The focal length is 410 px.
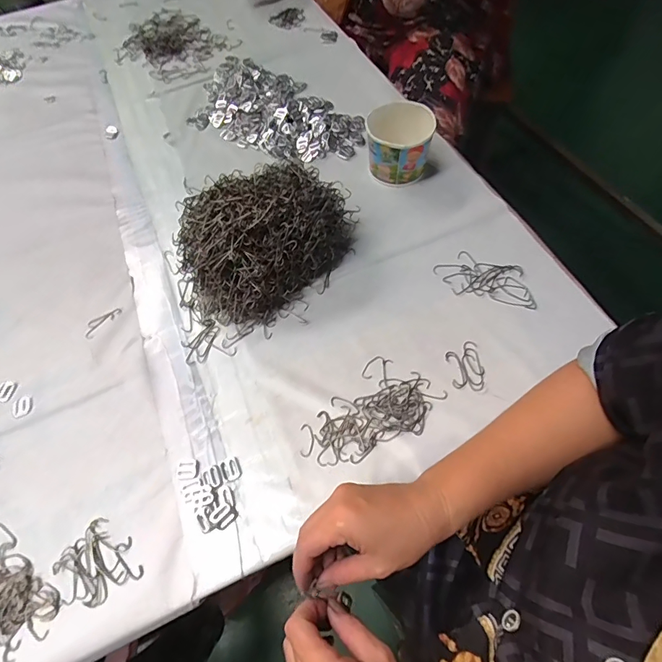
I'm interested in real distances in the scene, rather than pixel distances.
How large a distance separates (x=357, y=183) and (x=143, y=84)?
0.462 metres

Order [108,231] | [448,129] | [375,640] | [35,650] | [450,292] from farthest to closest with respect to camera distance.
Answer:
1. [448,129]
2. [108,231]
3. [450,292]
4. [35,650]
5. [375,640]

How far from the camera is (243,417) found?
17.22 inches

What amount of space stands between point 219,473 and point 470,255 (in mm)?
391

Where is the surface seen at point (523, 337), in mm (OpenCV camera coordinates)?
(218, 7, 464)

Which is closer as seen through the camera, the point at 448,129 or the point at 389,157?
the point at 389,157

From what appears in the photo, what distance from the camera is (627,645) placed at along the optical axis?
203 millimetres

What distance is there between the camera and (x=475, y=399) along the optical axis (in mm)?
433

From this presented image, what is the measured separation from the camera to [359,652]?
0.998 ft

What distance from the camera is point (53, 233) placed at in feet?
1.893

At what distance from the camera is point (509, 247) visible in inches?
20.28

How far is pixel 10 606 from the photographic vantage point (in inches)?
14.32

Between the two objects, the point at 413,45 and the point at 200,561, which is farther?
the point at 413,45

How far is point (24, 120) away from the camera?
0.695 m

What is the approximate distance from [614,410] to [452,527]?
0.484ft

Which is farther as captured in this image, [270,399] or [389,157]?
[389,157]

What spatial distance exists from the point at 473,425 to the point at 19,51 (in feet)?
3.420

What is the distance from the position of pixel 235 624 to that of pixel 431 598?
82.9cm

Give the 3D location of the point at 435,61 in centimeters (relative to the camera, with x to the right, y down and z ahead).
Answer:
(20.9, -54.1, 82.1)

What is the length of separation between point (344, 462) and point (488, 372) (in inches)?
7.23

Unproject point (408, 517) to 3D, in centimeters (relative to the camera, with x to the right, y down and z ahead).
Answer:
(5.8, 13.8, 30.3)

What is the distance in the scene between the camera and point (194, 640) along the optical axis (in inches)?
27.29

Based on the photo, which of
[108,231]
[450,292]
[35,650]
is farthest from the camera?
[108,231]
